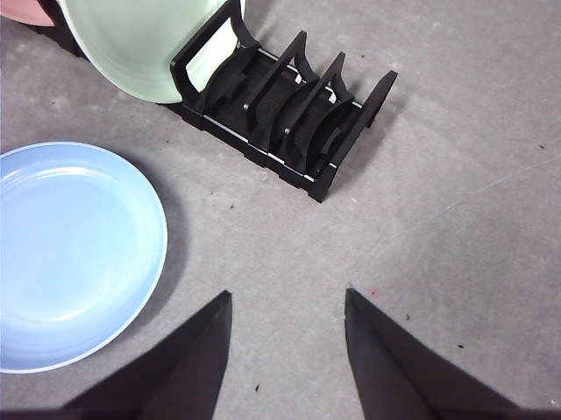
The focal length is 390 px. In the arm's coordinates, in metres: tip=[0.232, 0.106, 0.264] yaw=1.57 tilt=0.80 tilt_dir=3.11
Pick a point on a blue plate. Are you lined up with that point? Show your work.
Blue plate: at (74, 254)
Going straight down, the gripper lands at: (276, 358)
Offset right in the picture ≈ -0.180 m
Offset up in the picture ≈ 0.084 m
Picture right, in the arm's axes = (cos(yaw), sin(yaw)) = (cos(1.57), sin(1.57)) = (0.001, 1.000)
Picture up, in the arm's axes = (-sin(yaw), cos(yaw)) = (-1.000, 0.001)
Move = offset right × picture right + offset up × picture up = -0.180 × (0.001, 1.000) + 0.084 × (-1.000, 0.001) = (-0.084, -0.180) m
Goal = tip + move = (0.232, 0.106) + (-0.084, -0.180) = (0.148, -0.074) m
Distance to move = √((-0.084)² + (-0.180)²) = 0.199 m
Lined up (within 0.02 m)? 0.199 ≥ 0.02, so no
